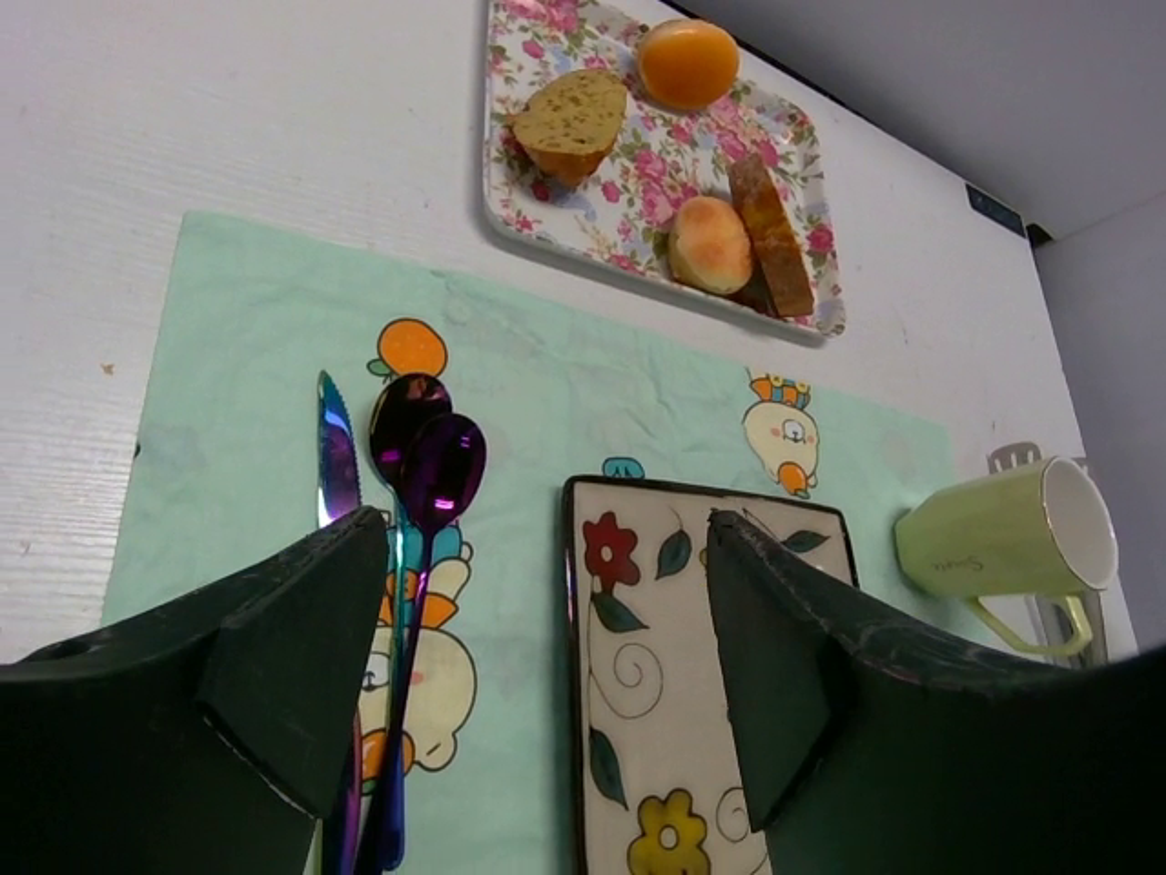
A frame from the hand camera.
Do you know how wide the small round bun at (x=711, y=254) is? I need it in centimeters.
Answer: 5.3 centimetres
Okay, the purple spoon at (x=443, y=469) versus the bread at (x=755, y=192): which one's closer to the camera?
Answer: the purple spoon
